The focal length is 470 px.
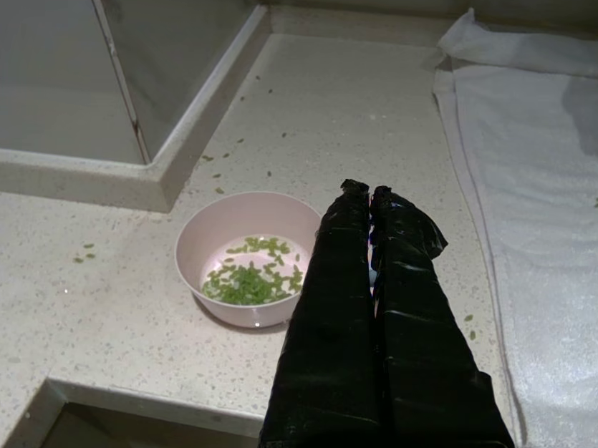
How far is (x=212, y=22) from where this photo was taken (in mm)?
550

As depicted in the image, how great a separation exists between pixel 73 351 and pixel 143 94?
21.7 centimetres

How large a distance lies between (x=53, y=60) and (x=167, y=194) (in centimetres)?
13.8

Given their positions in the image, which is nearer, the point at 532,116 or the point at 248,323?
the point at 248,323

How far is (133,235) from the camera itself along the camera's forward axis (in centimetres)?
43.4

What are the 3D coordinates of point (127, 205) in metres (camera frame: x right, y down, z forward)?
(-0.161, -0.017, 0.454)

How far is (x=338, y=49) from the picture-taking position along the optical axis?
0.695m

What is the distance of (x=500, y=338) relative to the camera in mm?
347

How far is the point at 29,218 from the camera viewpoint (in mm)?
452

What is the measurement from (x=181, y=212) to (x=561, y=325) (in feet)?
1.122

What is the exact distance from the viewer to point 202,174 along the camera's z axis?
0.493 m

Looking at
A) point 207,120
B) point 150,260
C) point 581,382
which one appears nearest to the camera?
point 581,382

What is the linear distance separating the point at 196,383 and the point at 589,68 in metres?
0.601

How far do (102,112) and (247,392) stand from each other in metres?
0.259

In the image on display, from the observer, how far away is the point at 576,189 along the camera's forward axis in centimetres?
46.0

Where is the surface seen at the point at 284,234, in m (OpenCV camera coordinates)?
(-0.012, 0.010, 0.415)

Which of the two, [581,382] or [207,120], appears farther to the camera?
[207,120]

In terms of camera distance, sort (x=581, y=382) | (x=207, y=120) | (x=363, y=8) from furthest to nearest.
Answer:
(x=363, y=8), (x=207, y=120), (x=581, y=382)

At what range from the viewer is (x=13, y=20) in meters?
0.363

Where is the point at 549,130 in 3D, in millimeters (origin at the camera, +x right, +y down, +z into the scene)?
(287, -107, 527)

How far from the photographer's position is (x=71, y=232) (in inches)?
17.27

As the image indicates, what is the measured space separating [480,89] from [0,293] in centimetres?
55.5

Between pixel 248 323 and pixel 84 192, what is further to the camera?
pixel 84 192
